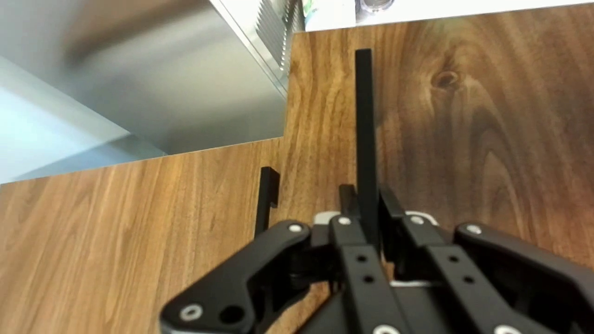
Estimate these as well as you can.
Estimate the camera's range to pixel (35, 128). Measure in centimetres.
68.8 centimeters.

In terms of depth, which comes first from the camera: pixel (513, 249) or pixel (257, 50)?
Pixel (513, 249).

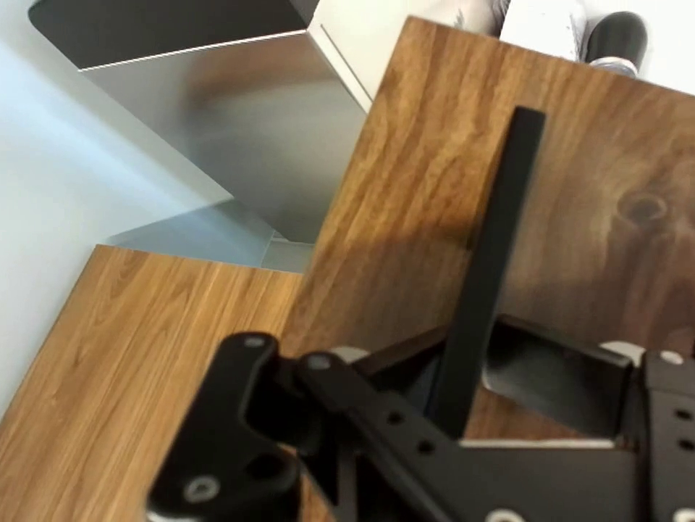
Estimate the camera's range to pixel (556, 454). Measure in centimetres.
9.1 centimeters.

In terms of depth, which comes first from the camera: pixel (392, 437) or pixel (128, 190)?
Pixel (392, 437).

